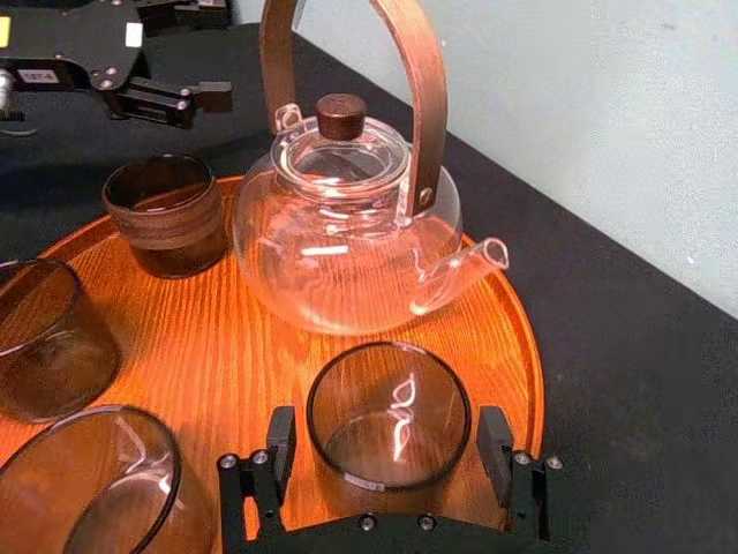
[request] How far is pixel (233, 313) from me, looking through this camera in centimeters? Round it.
[reply] 30 cm.
[request] Estimate how far pixel (19, 457) lies from pixel (562, 238) in the physical scene. Report lengths in centimeters. Round it.
[reply] 36 cm.
[request] Compare the depth of pixel (19, 457) and pixel (707, 70). Which is farther?
[reply] Pixel (707, 70).
[request] Tell me which of pixel (562, 238) and pixel (224, 341) is more distant from the lens.
[reply] Pixel (562, 238).
[request] From the camera, how far is pixel (40, 247) in centimeters? Round it.
[reply] 34 cm.
[request] What's the camera's distance to pixel (665, 401) in centimeters? Round it.
[reply] 26 cm.
[request] Distance from pixel (224, 341) to pixel (707, 70) in centimeters? Round it.
[reply] 33 cm.
